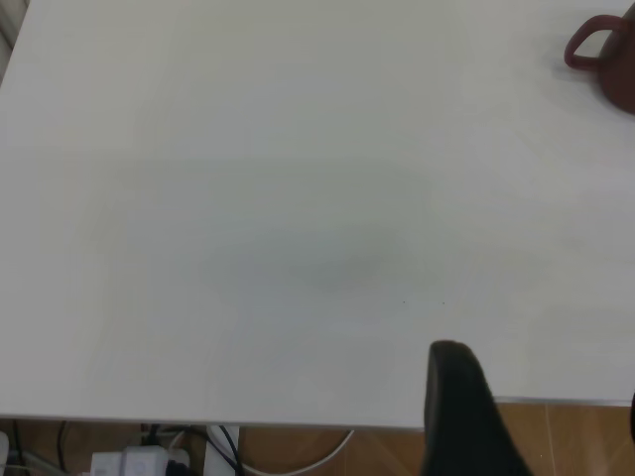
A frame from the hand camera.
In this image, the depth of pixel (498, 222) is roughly 0.512 meters.
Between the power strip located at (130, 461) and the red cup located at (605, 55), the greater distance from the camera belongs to the power strip.
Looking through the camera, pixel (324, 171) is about 0.533 meters away.
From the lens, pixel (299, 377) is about 0.457 meters away.
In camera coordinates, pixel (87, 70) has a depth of 0.578 meters.
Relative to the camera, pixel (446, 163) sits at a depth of 0.537 meters.
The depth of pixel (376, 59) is 0.586 meters.
